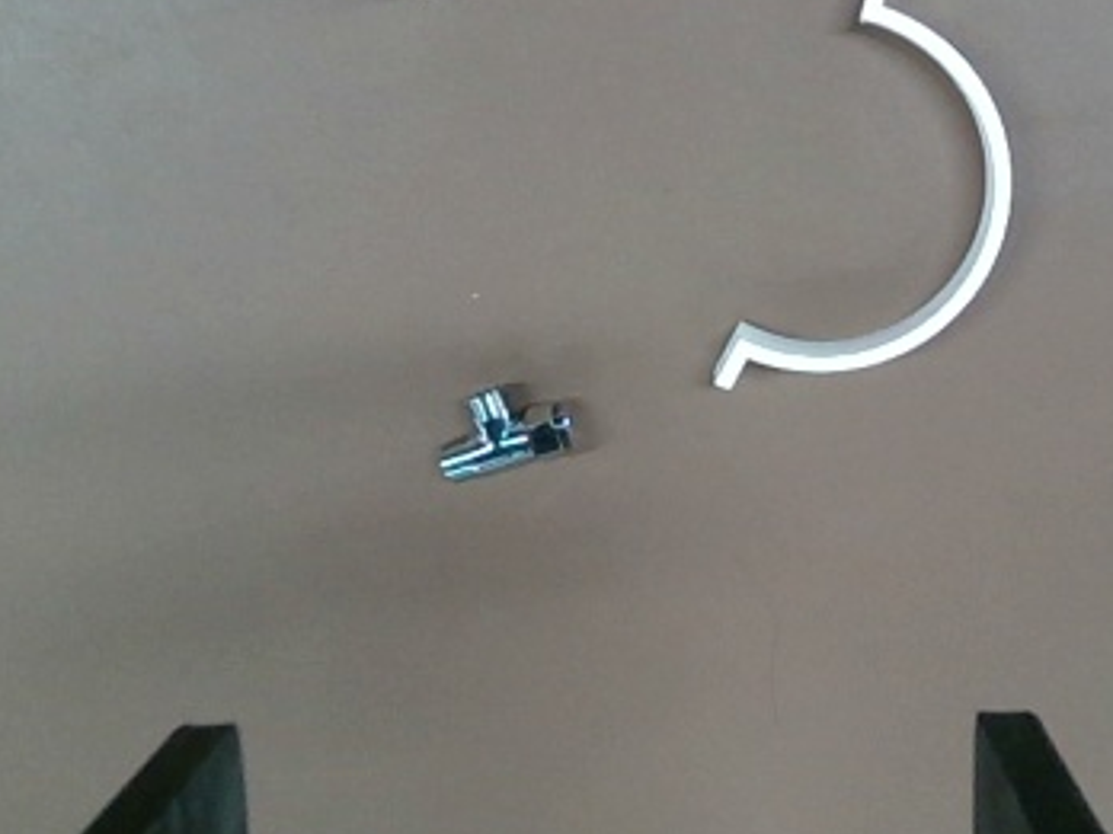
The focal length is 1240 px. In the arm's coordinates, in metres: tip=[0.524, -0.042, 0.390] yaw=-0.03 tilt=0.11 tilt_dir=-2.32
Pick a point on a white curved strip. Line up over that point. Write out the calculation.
White curved strip: pixel (765, 346)
Spot straight below the gripper: (737, 264)
Offset right in the image ≈ 0.012 m
Offset up in the image ≈ -0.034 m
Image right, in the arm's axes = (cos(yaw), sin(yaw)) = (cos(-0.03), sin(-0.03)) = (1.000, -0.030)
Image up, in the arm's axes = (-sin(yaw), cos(yaw)) = (0.030, 1.000)
Move = offset right · image right + offset up · image up = 0.012 · (1.000, -0.030) + (-0.034) · (0.030, 1.000) = (0.011, -0.034) m
Goal = tip + move = (0.524, -0.042) + (0.011, -0.034) = (0.535, -0.076) m
Distance to move = √(0.011² + (-0.034)²) = 0.036 m
Lined up before moving (within 0.02 m)? 0.036 ≥ 0.02, so no
